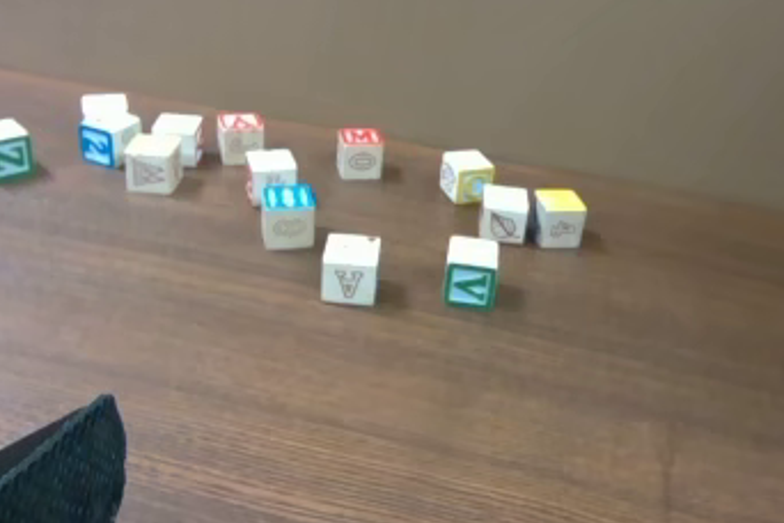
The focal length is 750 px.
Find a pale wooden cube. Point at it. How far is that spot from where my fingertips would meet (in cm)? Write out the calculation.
Where the fingertips would meet: pixel (482, 445), depth ≈ 9.5 cm
Pale wooden cube: pixel (152, 152), depth ≈ 50.5 cm
Forward = object depth − fingertip depth = 50.5 − 9.5 = 41.0 cm
Right of the fingertips ≈ -22.5 cm
Down from the fingertips ≈ -4.8 cm
Distance = √(forward² + right² + down²) = √(41.0² + (-22.5)² + (-4.8)²) = 47.0 cm
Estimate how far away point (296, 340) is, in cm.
39.7
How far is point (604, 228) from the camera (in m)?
0.563
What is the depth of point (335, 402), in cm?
36.1
